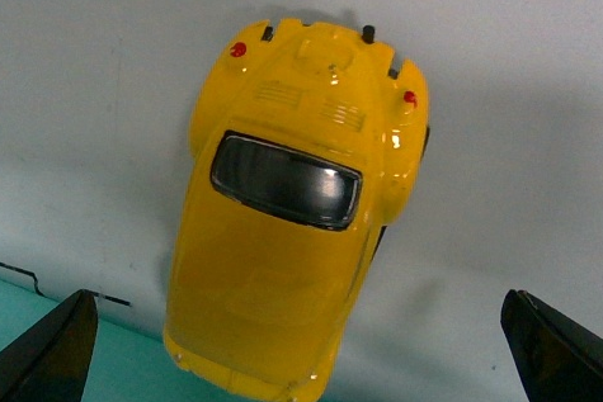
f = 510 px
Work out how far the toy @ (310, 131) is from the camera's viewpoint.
It's 88mm away.
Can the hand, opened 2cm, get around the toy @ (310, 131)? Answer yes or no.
no
